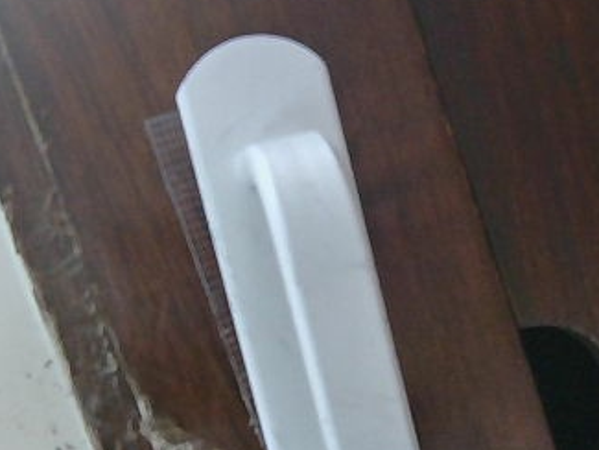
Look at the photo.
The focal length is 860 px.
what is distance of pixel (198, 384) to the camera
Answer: 17.8cm
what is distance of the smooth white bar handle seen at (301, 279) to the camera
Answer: 14.6cm
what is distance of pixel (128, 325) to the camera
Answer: 17.7cm
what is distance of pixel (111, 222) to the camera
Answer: 17.7cm
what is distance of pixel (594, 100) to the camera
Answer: 19.0cm
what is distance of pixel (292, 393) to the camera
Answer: 16.0cm
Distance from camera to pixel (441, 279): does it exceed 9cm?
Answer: yes
